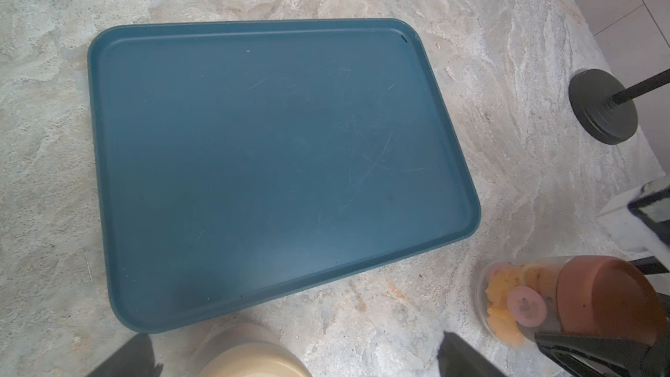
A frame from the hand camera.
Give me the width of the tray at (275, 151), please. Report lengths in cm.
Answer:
My estimate is 26.9 cm.
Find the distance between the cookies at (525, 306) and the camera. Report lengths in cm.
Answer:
It's 27.5 cm away.
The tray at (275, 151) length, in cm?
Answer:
Best guess, 37.9 cm.
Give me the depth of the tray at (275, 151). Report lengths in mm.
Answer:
Approximately 295 mm.
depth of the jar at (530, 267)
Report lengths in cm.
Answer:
It's roughly 28.5 cm from the lens.
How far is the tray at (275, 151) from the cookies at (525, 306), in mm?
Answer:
approx 271 mm
